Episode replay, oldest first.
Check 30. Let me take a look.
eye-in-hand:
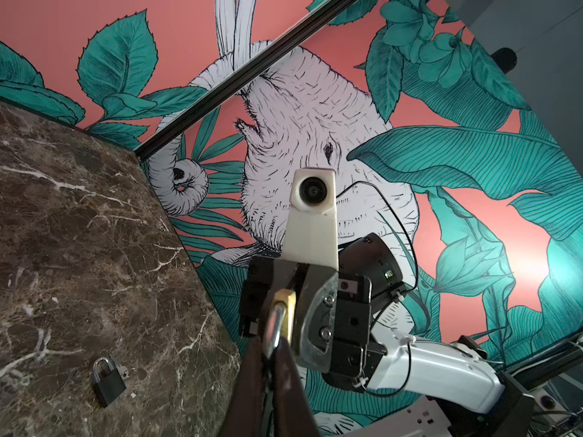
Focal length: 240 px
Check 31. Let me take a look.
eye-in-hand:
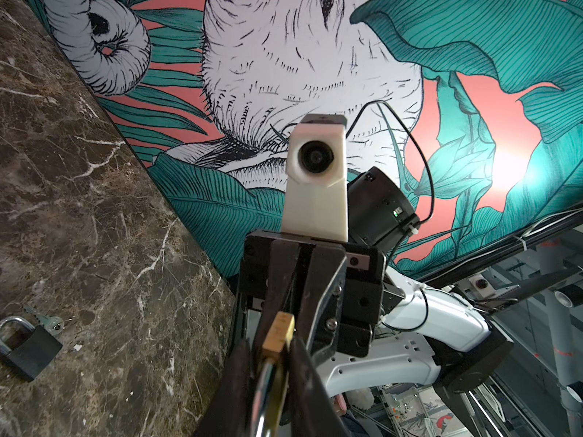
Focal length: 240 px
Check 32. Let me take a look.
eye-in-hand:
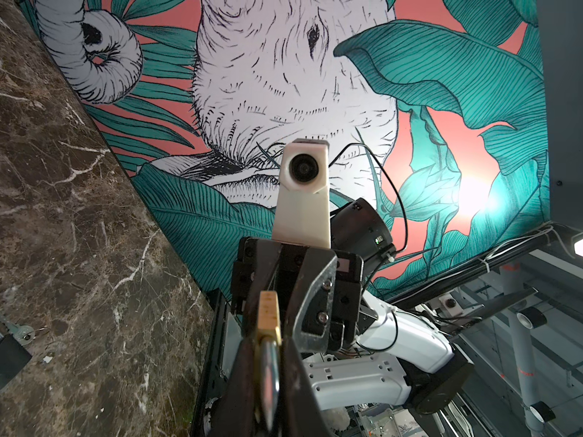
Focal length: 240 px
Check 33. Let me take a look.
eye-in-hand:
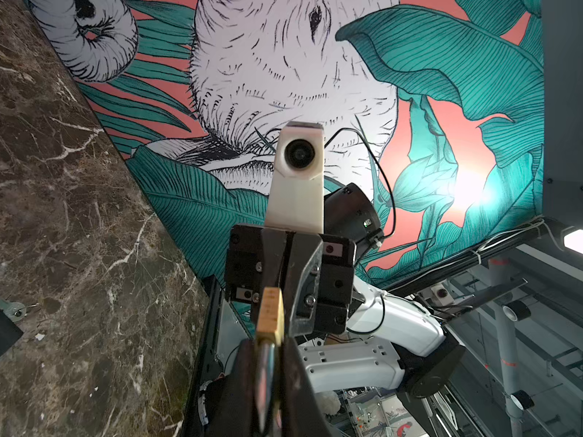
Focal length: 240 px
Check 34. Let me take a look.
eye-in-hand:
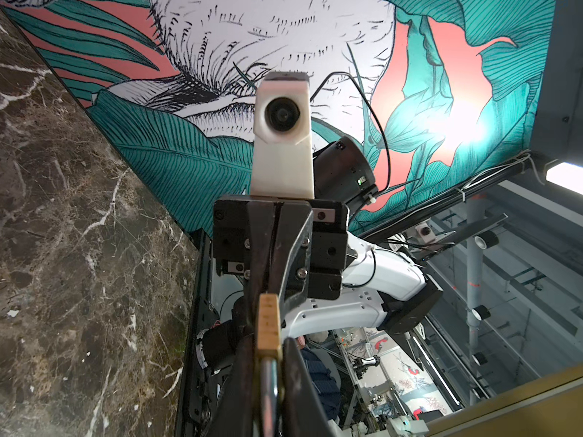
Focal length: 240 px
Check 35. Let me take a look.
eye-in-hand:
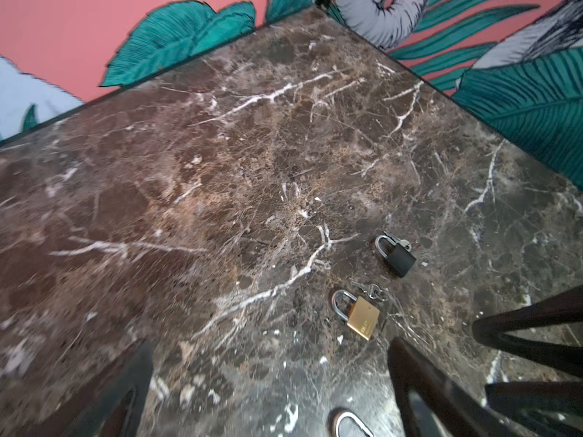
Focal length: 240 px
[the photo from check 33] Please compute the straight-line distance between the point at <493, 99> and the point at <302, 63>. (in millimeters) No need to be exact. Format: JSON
{"result_mm": 474}
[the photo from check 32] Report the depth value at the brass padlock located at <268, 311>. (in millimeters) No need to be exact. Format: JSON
{"result_mm": 91}
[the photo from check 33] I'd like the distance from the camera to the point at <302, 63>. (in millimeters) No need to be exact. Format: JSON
{"result_mm": 535}
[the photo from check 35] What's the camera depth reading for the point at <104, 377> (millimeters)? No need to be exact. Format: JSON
{"result_mm": 69}
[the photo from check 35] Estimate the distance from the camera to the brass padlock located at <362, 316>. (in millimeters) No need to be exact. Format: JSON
{"result_mm": 285}
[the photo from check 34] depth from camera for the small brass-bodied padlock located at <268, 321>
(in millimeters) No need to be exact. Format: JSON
{"result_mm": 85}
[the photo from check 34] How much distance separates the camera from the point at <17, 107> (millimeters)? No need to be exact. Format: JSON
{"result_mm": 267}
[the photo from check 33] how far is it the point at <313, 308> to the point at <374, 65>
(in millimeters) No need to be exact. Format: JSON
{"result_mm": 567}
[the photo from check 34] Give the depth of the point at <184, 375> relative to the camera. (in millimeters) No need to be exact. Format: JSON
{"result_mm": 365}
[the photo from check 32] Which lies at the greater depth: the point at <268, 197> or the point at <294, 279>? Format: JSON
{"result": "point at <268, 197>"}
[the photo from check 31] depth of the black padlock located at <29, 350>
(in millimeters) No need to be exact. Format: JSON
{"result_mm": 186}
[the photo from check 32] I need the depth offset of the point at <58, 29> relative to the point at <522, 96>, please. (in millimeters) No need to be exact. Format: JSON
{"result_mm": -200}
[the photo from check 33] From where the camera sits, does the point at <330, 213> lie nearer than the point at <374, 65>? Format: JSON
{"result": true}
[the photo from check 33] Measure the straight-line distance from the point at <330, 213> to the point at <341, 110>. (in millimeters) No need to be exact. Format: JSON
{"result_mm": 398}
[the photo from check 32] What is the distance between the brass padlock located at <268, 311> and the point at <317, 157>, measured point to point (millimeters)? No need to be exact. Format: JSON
{"result_mm": 114}
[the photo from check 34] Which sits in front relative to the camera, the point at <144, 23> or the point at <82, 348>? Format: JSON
{"result": "point at <82, 348>"}
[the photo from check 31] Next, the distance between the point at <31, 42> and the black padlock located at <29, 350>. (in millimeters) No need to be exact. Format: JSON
{"result_mm": 432}
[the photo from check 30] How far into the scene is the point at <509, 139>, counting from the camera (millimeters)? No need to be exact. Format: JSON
{"result_mm": 679}
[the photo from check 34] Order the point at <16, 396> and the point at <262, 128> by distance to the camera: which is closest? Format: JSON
{"result": "point at <262, 128>"}
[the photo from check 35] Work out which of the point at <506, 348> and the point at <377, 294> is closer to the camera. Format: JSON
{"result": "point at <506, 348>"}
